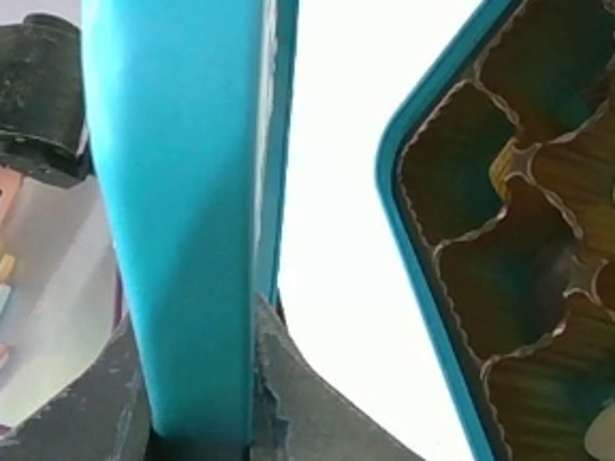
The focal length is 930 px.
how far the surface at (549, 366) from the surface at (246, 417)
Report lengths in cm.
=> around 18.6 cm
Please determine how far apart the surface at (69, 41) and the surface at (526, 351) are. Report lengths in cm.
=> around 34.6 cm
How far apart, point to point, are the surface at (310, 342) and the surface at (97, 52) in cm?
=> around 37.7 cm
Compared with the surface at (97, 52), is the surface at (549, 366) closer to the camera? Write 1 for yes and 0 for no.
=> 0
If I'm looking through this camera, how far away is the surface at (246, 417) in cm?
=> around 8.7 cm
What is the distance between the camera and the surface at (577, 13) in cm?
=> around 27.4 cm
Compute the depth of the surface at (526, 351) in camera coordinates. Report lengths in cm.
=> around 26.0 cm
